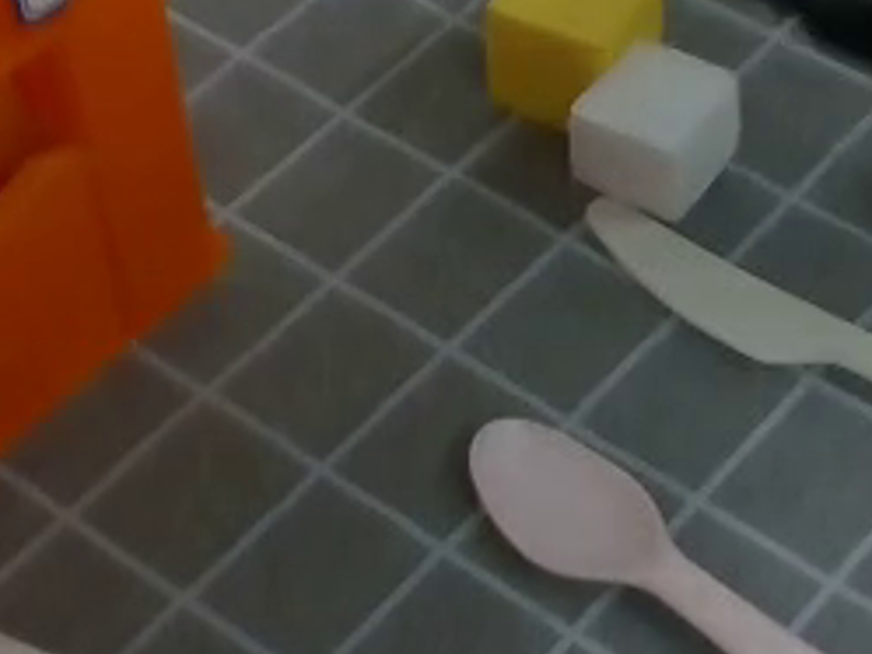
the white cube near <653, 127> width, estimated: 4.3 centimetres
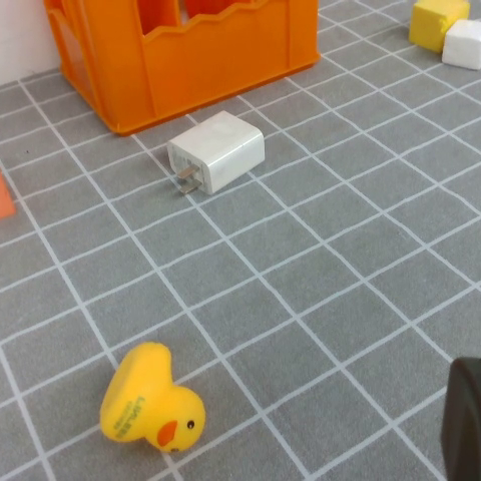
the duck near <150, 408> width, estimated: 4.5 centimetres
